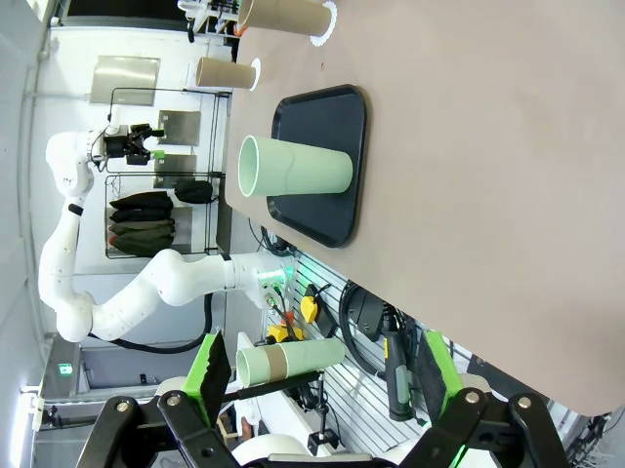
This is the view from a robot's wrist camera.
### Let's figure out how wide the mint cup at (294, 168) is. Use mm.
Something like 73 mm.

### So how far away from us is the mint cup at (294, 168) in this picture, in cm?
It's roughly 47.4 cm from the lens.

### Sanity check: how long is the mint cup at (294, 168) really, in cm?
About 17.4 cm, I think.

